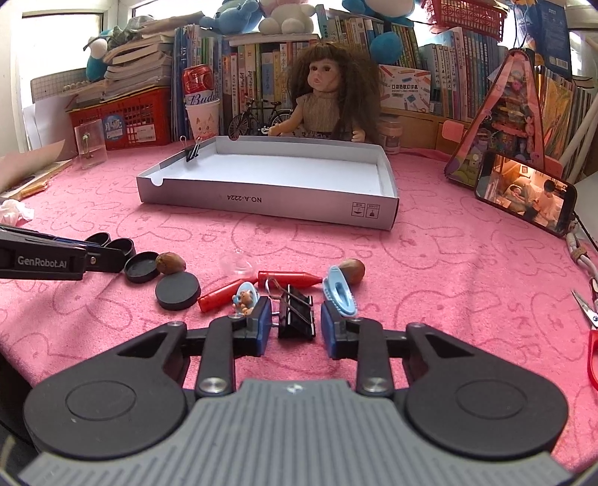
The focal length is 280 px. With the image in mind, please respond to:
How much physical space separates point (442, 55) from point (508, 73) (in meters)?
0.242

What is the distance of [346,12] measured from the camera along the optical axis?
0.483 m

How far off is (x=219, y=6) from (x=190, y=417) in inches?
34.50

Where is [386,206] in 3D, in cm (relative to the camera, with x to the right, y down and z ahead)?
(8.6, -3.1, 25.5)

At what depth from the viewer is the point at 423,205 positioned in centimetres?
32.7

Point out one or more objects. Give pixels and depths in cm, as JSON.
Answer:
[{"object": "white box", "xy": [262, 202], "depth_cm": 28.0}, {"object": "blue hair clip", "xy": [342, 294], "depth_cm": 18.3}, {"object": "bear hair clip", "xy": [245, 299], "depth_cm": 17.1}, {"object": "black binder clip", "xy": [297, 318], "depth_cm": 15.8}, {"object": "phone", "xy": [525, 198], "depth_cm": 30.0}]

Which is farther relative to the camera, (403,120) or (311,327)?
(403,120)

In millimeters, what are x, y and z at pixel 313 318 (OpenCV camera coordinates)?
(10, 48, 164)

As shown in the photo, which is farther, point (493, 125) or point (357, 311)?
point (493, 125)

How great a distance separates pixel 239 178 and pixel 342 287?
9.88 inches

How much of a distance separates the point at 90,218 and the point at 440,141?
0.658 metres

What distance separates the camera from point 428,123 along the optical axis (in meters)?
0.521

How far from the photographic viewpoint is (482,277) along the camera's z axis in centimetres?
20.6

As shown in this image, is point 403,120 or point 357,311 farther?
point 403,120

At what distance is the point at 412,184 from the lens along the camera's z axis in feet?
1.263

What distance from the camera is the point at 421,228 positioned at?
278 millimetres

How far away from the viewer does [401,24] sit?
487 millimetres

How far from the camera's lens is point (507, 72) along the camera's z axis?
26.4cm
